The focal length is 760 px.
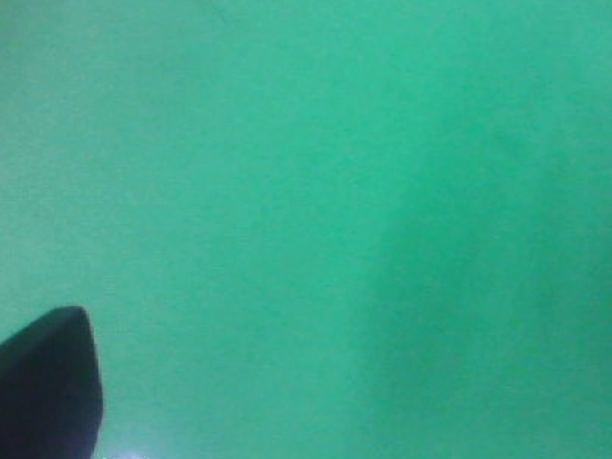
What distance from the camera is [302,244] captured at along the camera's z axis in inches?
9.91

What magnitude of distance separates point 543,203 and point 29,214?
17.2 centimetres

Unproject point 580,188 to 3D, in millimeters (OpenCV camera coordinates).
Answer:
(88, -13, 236)

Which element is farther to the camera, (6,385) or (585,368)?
(585,368)

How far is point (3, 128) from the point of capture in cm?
27.1

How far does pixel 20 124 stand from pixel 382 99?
125mm

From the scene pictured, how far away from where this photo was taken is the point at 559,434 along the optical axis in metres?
0.239

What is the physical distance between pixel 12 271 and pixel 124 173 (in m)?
0.051

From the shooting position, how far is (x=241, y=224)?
25.5 centimetres

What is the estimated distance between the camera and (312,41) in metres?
0.250

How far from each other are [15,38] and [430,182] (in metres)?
0.152

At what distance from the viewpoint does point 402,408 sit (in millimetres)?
247

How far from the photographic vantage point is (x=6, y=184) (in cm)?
27.1

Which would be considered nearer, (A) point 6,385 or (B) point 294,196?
(A) point 6,385

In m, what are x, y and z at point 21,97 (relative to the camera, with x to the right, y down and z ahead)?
(-0.098, -0.046, 0.269)

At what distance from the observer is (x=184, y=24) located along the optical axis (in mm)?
258

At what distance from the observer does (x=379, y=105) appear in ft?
0.809

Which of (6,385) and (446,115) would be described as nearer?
(6,385)

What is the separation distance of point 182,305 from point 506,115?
4.86 inches

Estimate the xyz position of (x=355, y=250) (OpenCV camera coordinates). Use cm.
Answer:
(1.6, 0.7, 24.9)
